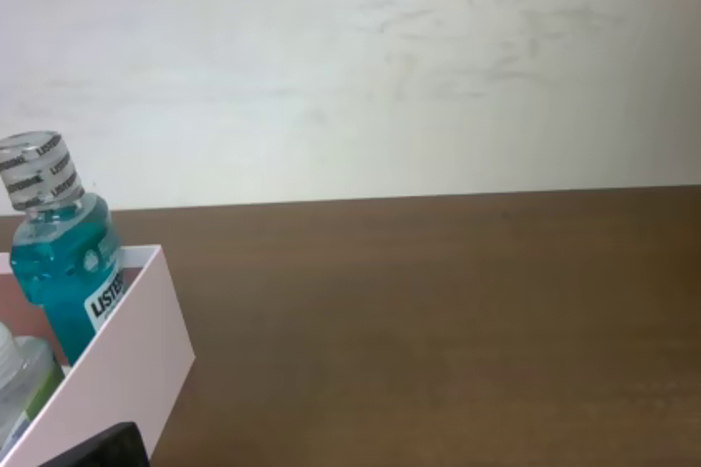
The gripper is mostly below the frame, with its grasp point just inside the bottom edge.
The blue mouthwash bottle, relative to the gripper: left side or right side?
Left.

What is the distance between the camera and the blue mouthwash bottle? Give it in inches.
10.6 inches.

